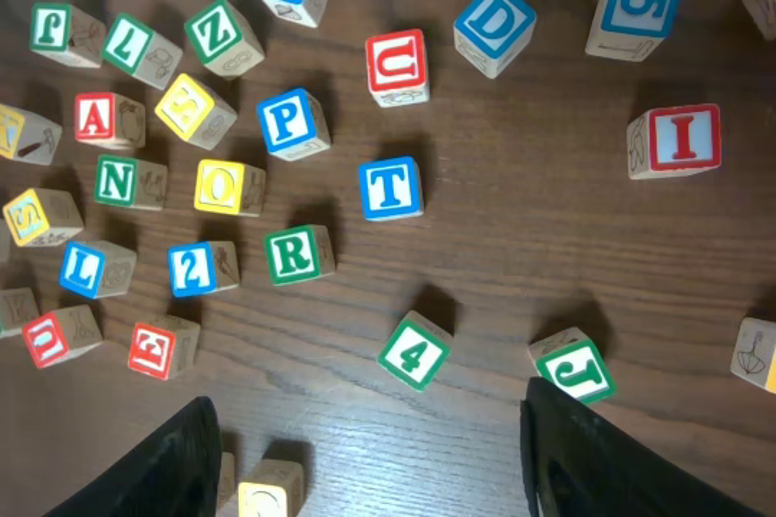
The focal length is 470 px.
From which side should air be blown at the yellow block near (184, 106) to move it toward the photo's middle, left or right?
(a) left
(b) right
(a) left

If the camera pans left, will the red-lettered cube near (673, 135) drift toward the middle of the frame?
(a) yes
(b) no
(b) no

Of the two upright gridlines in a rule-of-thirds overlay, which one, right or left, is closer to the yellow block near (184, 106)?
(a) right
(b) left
(b) left

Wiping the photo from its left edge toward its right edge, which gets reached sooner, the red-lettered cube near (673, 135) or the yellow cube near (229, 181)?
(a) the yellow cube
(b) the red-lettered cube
(a) the yellow cube

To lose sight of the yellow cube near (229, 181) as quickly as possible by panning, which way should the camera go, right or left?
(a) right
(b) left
(a) right

